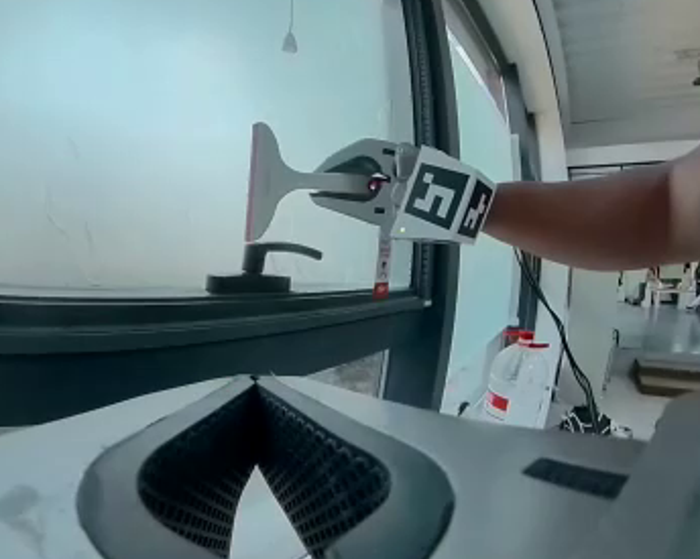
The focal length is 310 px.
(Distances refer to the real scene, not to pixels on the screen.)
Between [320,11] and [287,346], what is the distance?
0.58 m

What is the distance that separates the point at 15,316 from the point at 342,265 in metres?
0.47

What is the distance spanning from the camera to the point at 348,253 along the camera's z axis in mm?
557

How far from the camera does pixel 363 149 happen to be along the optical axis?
34.3cm

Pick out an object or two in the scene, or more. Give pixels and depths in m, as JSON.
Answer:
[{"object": "squeegee", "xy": [273, 179], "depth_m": 0.348}]

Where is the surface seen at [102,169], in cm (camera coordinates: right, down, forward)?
(-24.0, -10.6, 22.4)

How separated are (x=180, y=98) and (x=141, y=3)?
0.13 meters

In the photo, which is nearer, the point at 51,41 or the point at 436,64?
the point at 51,41

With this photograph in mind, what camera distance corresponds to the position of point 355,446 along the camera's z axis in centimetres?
7.6

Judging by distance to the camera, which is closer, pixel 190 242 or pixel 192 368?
pixel 192 368

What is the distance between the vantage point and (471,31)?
4.447ft

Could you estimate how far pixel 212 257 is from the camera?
346 mm

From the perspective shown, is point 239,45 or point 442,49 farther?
point 442,49

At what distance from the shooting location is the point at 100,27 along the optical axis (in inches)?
7.19

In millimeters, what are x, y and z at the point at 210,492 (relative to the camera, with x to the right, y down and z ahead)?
(-38, 70, 83)

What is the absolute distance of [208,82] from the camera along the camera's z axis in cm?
30.1

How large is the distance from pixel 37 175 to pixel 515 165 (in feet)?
7.93

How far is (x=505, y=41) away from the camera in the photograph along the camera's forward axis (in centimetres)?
170.6
